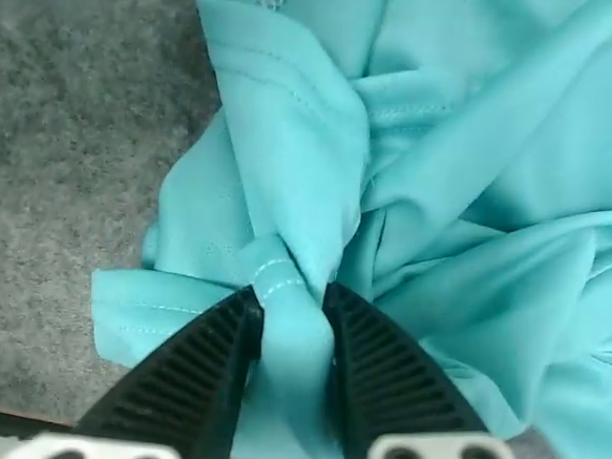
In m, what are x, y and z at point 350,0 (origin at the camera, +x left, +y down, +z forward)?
(-0.013, -0.067, 0.137)

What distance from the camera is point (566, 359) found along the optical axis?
0.17m

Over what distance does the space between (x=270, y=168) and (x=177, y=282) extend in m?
0.05

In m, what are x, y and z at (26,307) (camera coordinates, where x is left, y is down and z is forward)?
(0.101, 0.028, 0.173)

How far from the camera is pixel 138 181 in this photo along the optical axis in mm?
162

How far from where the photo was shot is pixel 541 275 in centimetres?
15.3

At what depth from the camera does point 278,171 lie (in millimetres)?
126

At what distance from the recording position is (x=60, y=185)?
0.16 m

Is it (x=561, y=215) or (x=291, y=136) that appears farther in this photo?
(x=561, y=215)

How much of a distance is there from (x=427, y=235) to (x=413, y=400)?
2.84 inches

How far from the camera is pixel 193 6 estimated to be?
0.14 metres

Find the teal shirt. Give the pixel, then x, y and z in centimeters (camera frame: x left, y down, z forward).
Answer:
[438,127], at (-4.1, -3.1, 14.6)

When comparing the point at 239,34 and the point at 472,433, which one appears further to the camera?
the point at 239,34

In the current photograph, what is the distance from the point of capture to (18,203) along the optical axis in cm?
16.1

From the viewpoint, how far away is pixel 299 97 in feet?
0.43

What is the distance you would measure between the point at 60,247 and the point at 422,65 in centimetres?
13.6

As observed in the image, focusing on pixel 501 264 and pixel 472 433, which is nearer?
pixel 472 433

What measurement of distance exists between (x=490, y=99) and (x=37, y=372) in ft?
0.62
